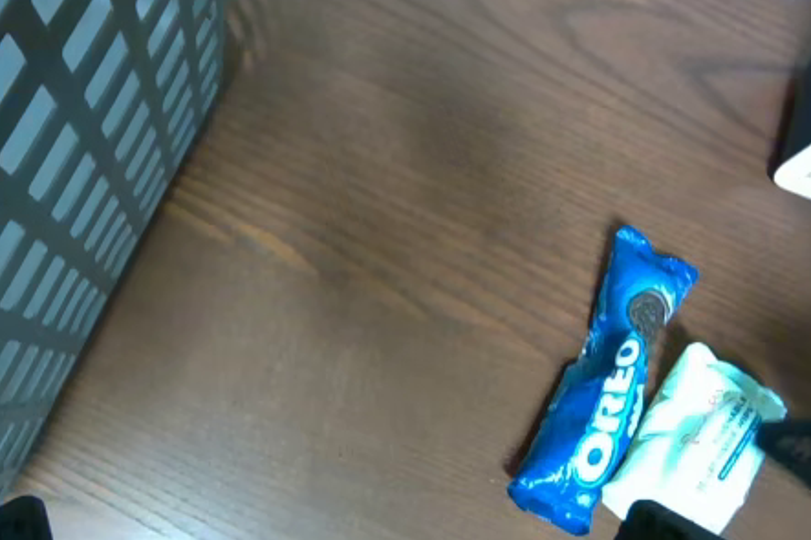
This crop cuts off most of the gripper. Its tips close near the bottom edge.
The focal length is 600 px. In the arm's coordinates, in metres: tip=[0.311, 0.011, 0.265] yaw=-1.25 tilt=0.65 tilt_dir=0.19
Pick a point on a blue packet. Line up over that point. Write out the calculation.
Blue packet: at (595, 409)
Spot straight below the gripper: (281, 461)
Gap right in the picture ≈ 0.179 m
Gap up in the picture ≈ 0.031 m
Picture right, in the arm's axes = (cos(yaw), sin(yaw)) = (cos(-1.25), sin(-1.25)) = (0.315, -0.949)
Picture up, in the arm's axes = (-sin(yaw), cos(yaw)) = (0.949, 0.315)
Move = gap right · picture right + gap up · picture up = 0.179 · (0.315, -0.949) + 0.031 · (0.949, 0.315) = (0.086, -0.160) m
Goal = tip + move = (0.311, 0.011) + (0.086, -0.160) = (0.397, -0.149) m
Length of the move = √(0.086² + (-0.160)²) = 0.182 m
Lined up before moving (within 0.02 m)? 0.182 ≥ 0.02, so no
